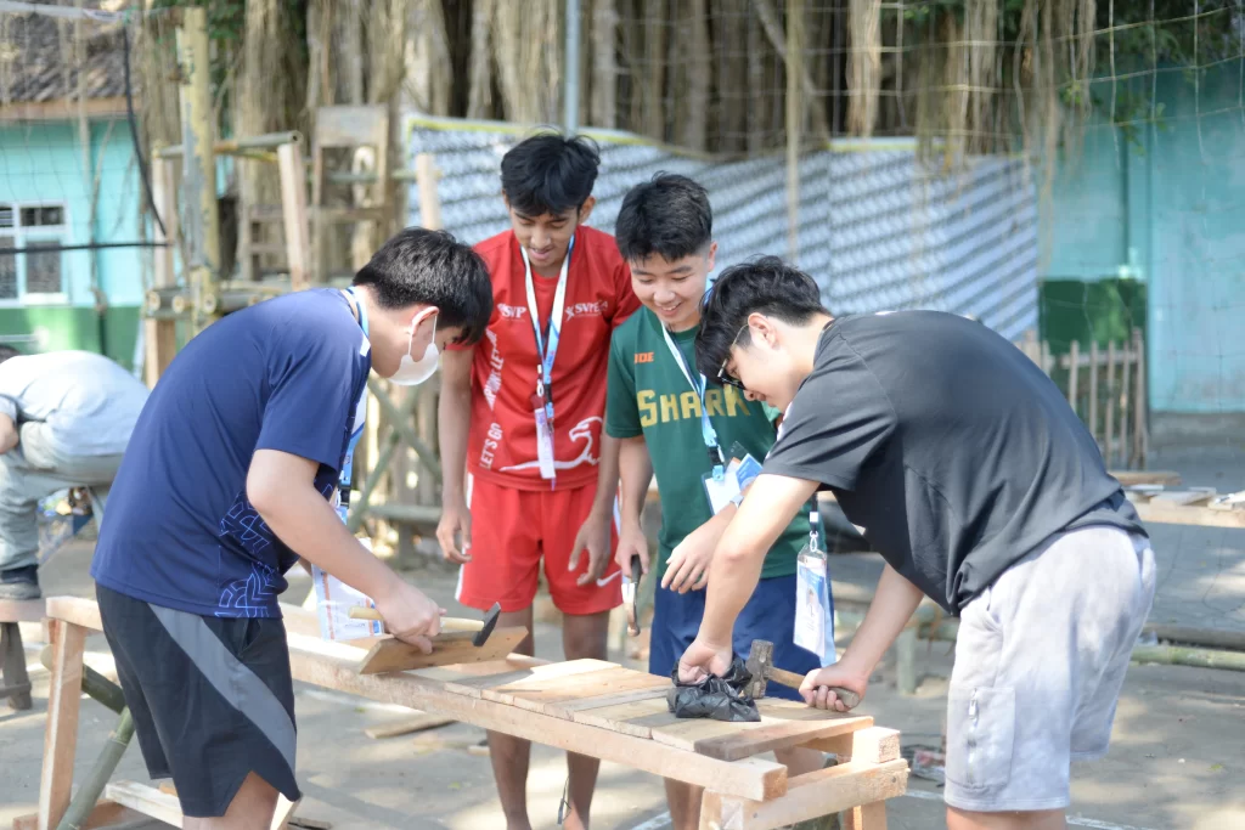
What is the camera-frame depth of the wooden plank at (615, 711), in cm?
256.9
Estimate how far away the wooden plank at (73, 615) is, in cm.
352.3
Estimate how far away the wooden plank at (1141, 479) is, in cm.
573.0
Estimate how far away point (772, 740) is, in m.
2.459
